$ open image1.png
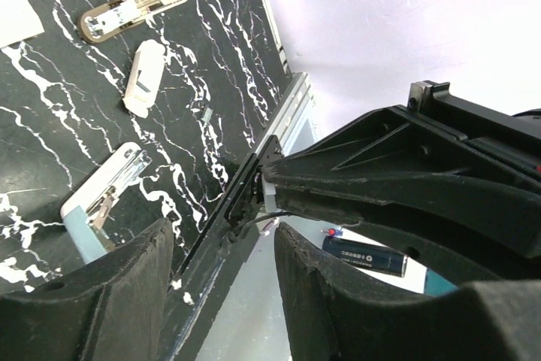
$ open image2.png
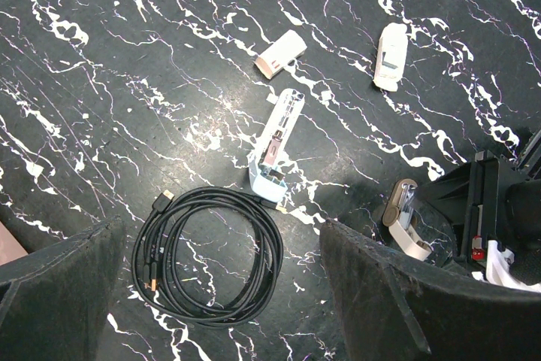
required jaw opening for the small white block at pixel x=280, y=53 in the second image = 2.9 centimeters.
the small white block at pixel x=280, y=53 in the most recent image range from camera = 37.0 centimeters.
